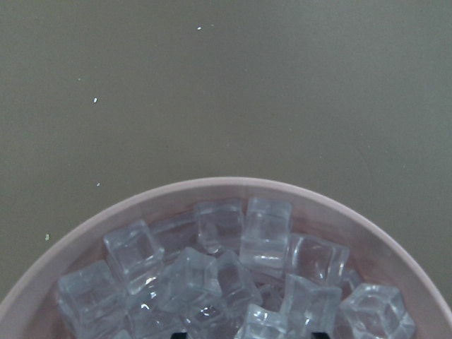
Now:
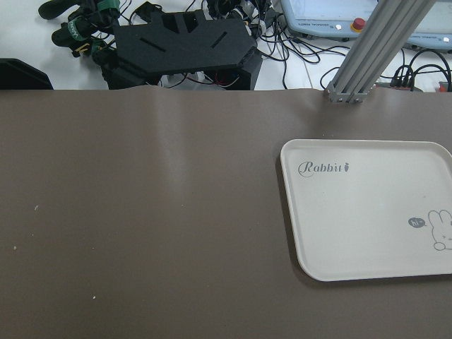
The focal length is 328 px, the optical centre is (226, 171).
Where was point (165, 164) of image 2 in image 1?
out of view
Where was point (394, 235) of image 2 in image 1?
out of view
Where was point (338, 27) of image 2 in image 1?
out of view
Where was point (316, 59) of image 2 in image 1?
out of view
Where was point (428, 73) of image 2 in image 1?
out of view
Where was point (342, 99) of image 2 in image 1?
out of view
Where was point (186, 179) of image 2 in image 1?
out of view
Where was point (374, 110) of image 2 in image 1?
out of view
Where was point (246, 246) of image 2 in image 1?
out of view
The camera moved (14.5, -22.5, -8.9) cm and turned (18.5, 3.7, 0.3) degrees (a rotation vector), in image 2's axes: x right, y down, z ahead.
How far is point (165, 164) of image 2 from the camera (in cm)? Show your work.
Match in image 1: out of view, so can't triangulate
Estimated depth ≈ 48.7 cm
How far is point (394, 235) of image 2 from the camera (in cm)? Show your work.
Match in image 1: out of view, so can't triangulate
Estimated depth ≈ 48.4 cm
